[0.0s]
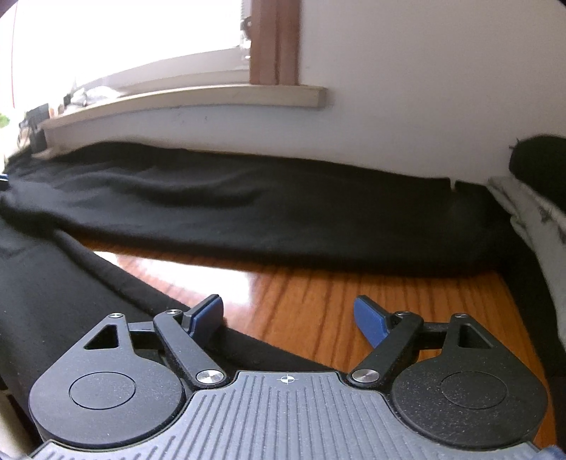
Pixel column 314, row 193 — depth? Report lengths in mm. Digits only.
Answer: 280
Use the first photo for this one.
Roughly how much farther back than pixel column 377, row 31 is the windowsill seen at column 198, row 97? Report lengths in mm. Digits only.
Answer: 87
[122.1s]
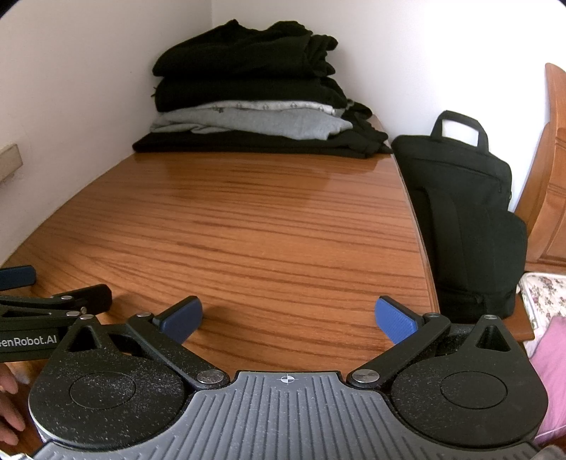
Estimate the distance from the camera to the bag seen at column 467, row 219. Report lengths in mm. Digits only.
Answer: 496
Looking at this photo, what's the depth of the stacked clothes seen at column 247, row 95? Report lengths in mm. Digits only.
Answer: 407
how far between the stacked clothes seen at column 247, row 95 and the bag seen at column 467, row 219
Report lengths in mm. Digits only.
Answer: 525
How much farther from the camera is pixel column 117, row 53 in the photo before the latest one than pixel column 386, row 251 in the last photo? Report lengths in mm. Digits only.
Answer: 230
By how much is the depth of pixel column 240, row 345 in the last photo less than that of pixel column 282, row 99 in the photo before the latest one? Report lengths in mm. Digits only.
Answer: 182
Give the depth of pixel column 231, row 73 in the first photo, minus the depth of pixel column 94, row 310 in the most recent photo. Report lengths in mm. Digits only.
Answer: 312
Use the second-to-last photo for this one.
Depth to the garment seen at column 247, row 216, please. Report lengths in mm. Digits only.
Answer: 243
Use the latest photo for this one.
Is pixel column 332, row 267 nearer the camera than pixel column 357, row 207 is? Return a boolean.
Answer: true
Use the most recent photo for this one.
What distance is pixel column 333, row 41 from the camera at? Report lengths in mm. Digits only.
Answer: 471
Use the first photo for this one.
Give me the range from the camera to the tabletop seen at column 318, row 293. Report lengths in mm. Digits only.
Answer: 181
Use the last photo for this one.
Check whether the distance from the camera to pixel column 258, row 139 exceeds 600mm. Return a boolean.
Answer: false
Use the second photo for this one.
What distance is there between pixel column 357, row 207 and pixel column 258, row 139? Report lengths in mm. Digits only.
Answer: 206
